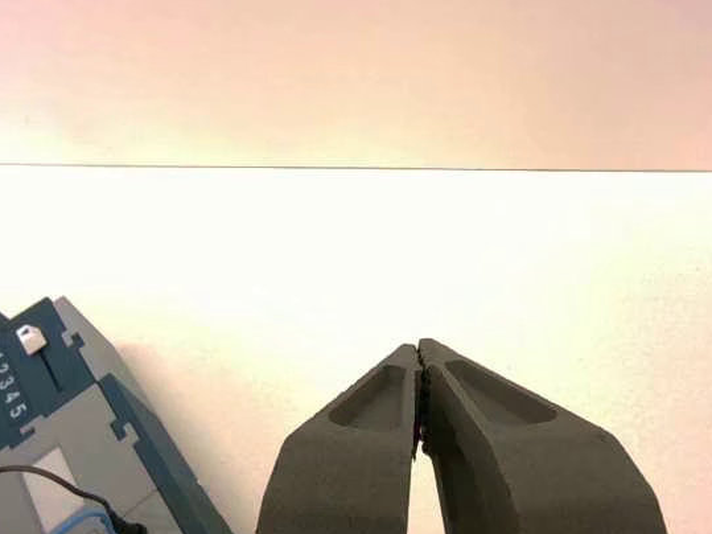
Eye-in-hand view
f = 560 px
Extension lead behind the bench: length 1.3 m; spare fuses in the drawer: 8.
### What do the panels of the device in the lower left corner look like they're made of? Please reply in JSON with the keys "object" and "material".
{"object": "device panels", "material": "plastic"}

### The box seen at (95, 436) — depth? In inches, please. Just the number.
13.9

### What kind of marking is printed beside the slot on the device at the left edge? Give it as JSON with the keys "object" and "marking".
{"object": "device at the left edge", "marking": "a row of numbers"}

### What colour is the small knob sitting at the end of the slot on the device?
The small knob is white.

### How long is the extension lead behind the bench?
1.3 m

